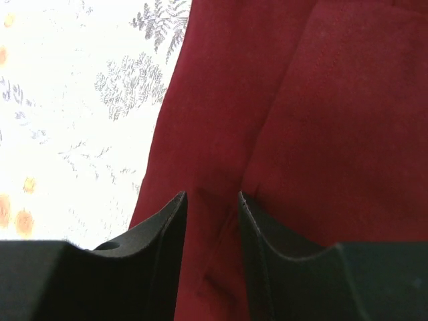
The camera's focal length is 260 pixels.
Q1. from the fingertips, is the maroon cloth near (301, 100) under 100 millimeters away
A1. yes

